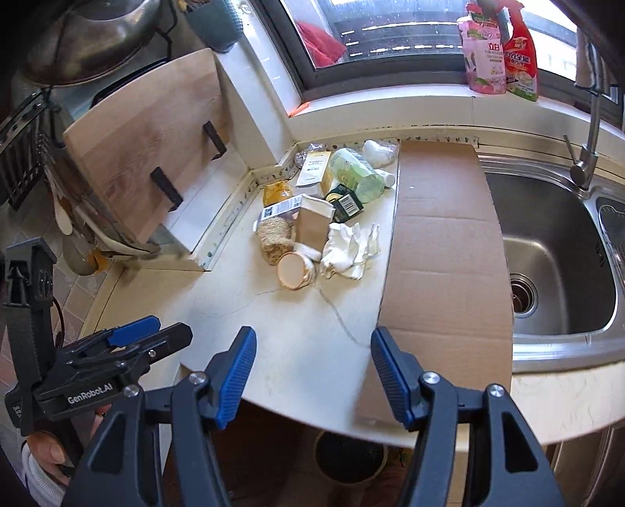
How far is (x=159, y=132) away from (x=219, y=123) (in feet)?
0.517

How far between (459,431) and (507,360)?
0.086m

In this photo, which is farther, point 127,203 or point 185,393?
point 127,203

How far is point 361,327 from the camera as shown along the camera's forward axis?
26.7 cm

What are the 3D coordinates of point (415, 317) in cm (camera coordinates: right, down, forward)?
(11.2, 5.4, 24.2)

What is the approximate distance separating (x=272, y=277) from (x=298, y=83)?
536 mm

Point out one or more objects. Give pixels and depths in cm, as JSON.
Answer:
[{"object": "wooden cutting board", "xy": [148, 156], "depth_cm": 25.7}, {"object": "round lid", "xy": [292, 270], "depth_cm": 32.1}, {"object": "green pouch", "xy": [356, 172], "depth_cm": 35.2}, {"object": "round bin", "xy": [349, 454], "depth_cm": 70.9}, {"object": "brown paper bag", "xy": [311, 228], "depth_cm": 32.1}, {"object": "flat cardboard sheet", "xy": [440, 249], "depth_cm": 27.6}]

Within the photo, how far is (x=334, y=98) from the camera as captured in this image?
1.568ft

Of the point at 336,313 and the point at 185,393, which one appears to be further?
the point at 336,313

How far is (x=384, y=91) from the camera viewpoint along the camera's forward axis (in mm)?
415

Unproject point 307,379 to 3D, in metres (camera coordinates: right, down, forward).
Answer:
(-0.006, 0.127, 0.253)

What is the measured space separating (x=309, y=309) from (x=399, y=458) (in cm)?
61.4

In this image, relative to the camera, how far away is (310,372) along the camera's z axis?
0.843 feet

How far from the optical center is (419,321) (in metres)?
0.237

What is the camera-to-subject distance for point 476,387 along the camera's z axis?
0.173m

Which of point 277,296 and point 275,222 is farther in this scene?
point 275,222

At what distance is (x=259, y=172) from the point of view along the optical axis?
52.7 centimetres

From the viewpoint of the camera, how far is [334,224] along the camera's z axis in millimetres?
321
